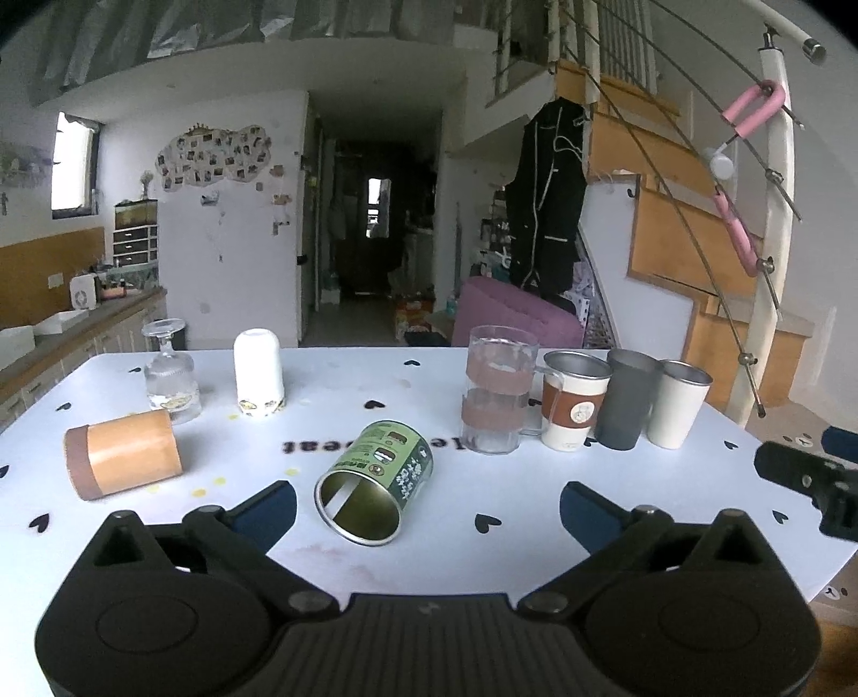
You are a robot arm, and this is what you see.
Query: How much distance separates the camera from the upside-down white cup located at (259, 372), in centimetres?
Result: 45.7
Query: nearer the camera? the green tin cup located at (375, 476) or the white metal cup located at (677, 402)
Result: green tin cup
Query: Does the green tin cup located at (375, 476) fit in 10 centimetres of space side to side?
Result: Yes
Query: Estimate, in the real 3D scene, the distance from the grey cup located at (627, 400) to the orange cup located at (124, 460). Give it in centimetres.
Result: 53.6
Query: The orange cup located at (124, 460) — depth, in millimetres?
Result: 288
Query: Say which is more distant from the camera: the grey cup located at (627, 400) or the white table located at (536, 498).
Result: grey cup
